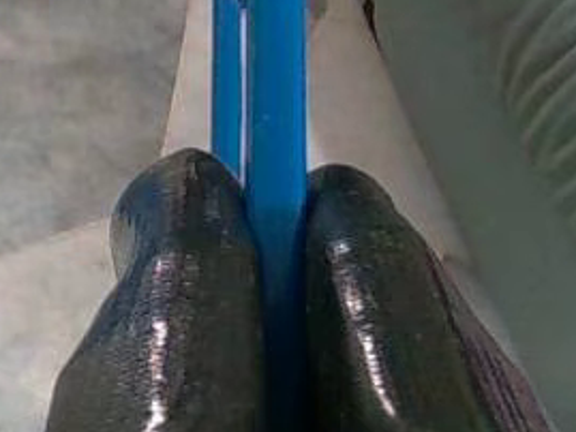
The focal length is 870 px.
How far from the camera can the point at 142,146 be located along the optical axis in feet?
3.052

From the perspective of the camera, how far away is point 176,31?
102.6 centimetres

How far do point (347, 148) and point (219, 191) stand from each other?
0.930 m

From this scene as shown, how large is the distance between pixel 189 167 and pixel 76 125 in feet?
2.841

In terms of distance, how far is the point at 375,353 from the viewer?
0.066 meters

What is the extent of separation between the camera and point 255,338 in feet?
0.222

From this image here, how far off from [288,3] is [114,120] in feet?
2.867

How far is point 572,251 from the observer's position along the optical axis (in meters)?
0.731

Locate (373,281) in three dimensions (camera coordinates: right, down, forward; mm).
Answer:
(7, 5, 72)

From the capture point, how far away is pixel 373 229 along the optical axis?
78mm

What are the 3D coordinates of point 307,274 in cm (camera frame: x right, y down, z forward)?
(0.2, 0.5, 8.0)

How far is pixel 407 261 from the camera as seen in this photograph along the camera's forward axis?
7.6 cm

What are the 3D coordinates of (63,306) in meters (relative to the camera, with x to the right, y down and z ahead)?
(-0.213, 0.086, 0.816)

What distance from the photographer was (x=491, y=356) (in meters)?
0.070

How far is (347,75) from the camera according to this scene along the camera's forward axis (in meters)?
1.058
